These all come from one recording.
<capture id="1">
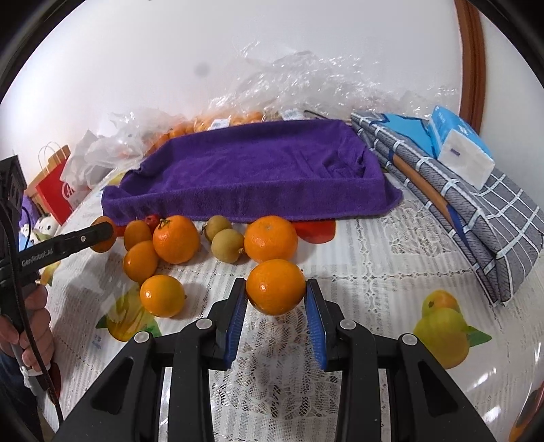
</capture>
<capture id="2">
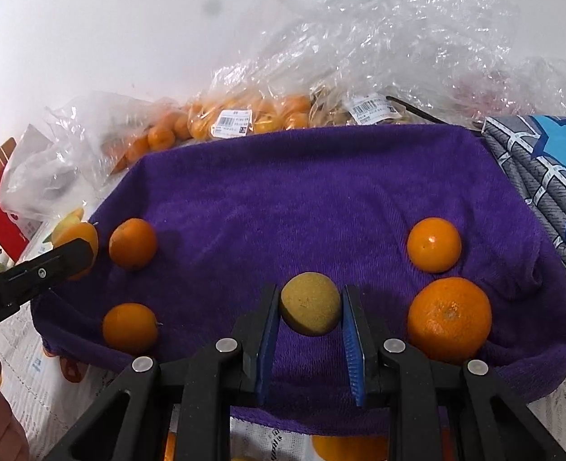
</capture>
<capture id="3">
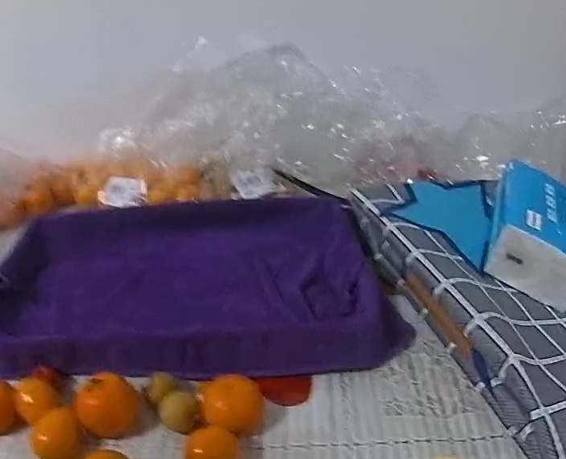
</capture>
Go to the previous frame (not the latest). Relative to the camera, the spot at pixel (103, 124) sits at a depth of 11 inches.
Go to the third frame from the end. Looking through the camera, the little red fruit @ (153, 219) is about 8 inches away.
